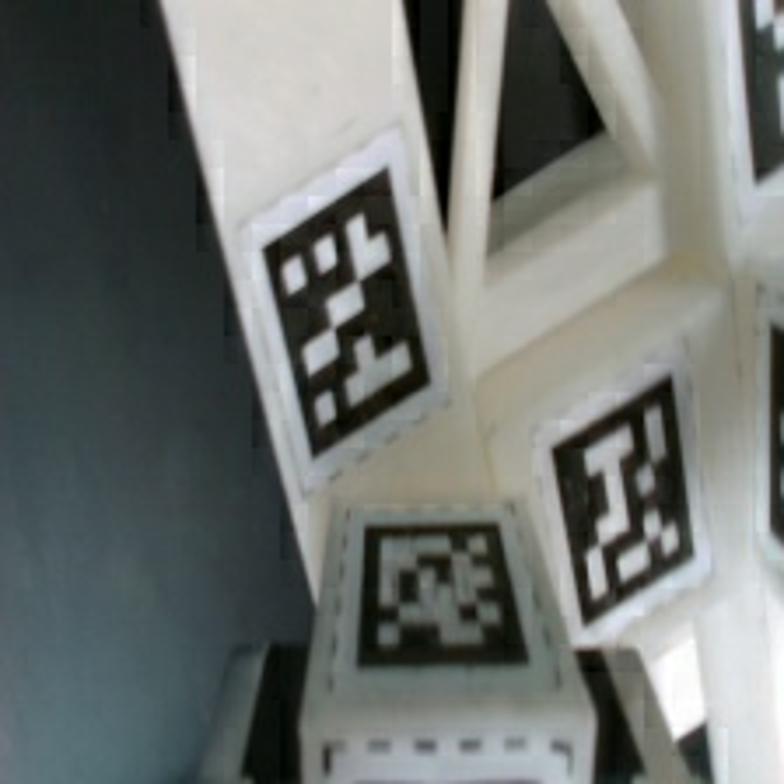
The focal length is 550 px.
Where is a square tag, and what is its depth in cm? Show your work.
Location: (337, 271)
Edges: (262, 328), (430, 295)
Apparent size = √((430 - 262)² + (328 - 295)²) = 171 px
Actual size ≈ 2.6 cm
Distance from the camera = focal length × actual size / apparent size = 550 × 2.6 / 171 = 8.4 cm
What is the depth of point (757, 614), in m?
0.099
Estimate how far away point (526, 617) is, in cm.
6.5
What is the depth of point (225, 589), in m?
0.198
